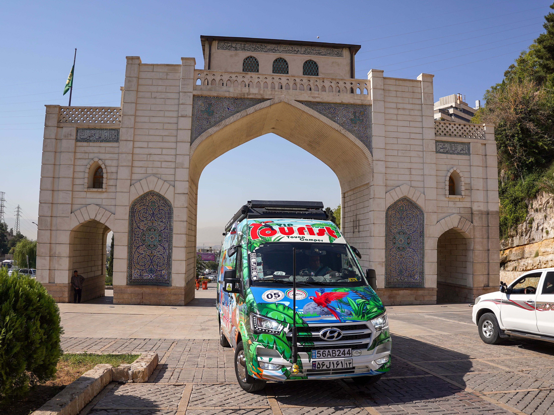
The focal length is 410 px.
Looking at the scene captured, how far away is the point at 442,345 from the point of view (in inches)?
332

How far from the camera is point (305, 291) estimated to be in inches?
209

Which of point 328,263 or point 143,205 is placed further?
point 143,205

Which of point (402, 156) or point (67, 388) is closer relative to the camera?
point (67, 388)

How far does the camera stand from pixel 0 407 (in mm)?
4100

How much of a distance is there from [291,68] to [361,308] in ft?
53.8

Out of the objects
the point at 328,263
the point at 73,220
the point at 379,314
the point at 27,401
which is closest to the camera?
the point at 27,401

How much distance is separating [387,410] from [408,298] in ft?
39.1

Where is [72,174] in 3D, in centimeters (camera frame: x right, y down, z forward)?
(-731, -119, 1455)

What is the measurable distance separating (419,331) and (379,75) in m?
10.4

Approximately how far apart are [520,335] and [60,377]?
7.86 meters

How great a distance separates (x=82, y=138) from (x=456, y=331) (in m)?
13.5

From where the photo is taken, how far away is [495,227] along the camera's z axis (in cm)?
1650

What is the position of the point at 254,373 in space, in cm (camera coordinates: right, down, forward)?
(-27, 196, 489)

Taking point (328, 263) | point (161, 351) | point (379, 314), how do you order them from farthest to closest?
point (161, 351) → point (328, 263) → point (379, 314)

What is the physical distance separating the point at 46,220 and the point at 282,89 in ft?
32.2

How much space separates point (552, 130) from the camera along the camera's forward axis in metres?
23.3

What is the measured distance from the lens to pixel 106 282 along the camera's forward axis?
3226 cm

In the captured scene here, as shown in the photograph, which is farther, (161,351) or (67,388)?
(161,351)

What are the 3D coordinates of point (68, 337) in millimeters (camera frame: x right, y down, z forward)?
(-4275, 2667, 8355)

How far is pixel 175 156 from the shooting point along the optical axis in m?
14.9

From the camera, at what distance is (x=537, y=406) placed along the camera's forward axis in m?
4.82

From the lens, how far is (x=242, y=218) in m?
7.31
